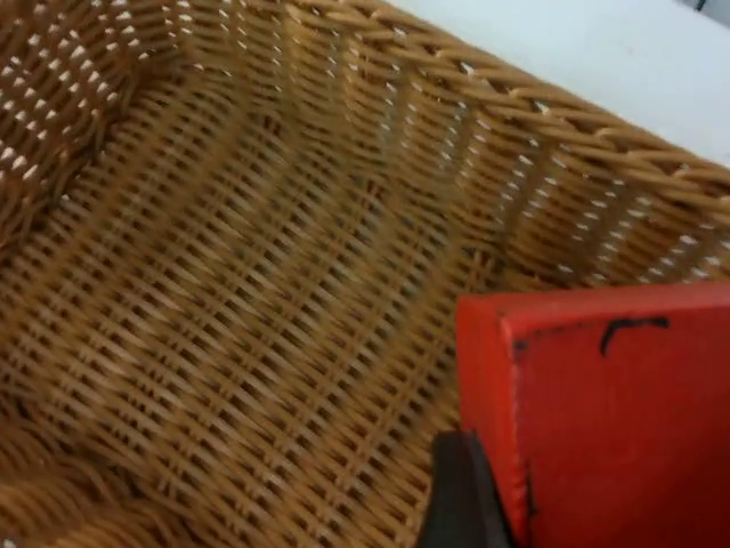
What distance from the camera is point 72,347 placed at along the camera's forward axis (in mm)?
238

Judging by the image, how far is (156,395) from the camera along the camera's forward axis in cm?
23.1

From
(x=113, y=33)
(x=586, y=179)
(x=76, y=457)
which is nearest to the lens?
(x=586, y=179)

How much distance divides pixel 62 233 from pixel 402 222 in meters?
0.122

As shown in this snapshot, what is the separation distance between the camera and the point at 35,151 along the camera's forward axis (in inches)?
9.76

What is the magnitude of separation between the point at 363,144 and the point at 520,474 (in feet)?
0.578

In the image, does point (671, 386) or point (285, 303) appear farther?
point (285, 303)

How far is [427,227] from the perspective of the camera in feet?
0.794

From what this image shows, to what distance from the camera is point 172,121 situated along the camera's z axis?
261 mm

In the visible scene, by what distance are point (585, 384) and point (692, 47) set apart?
23.0 centimetres

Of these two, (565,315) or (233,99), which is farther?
(233,99)

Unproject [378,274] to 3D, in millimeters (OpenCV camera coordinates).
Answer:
(5, -7, 239)

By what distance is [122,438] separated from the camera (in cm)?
22.8

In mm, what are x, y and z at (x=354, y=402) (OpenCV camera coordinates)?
(-3, 35, 226)

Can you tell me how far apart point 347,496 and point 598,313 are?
5.79 inches

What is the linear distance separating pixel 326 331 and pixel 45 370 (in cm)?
9.6

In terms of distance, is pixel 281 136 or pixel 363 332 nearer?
pixel 363 332

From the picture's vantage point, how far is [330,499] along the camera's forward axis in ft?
0.713

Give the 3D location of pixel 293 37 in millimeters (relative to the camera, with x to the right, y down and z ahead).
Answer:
(-23, -84, 228)

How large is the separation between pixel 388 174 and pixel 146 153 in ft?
0.296

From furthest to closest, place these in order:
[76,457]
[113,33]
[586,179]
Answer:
[113,33], [76,457], [586,179]

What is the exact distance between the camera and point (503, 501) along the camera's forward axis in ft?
0.306

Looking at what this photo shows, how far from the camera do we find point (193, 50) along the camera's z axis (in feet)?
0.854
